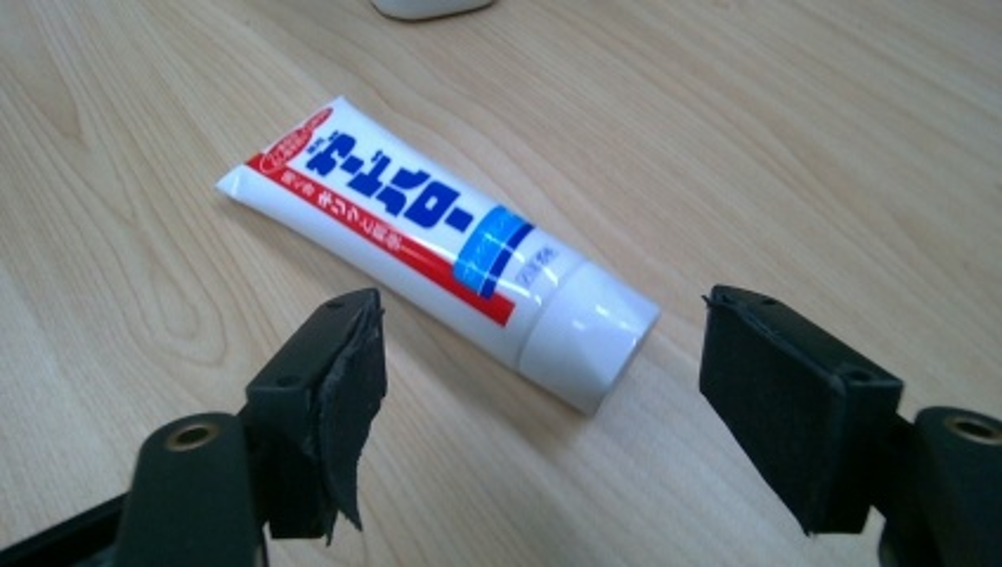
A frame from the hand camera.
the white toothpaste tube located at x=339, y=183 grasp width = 1.5 inches
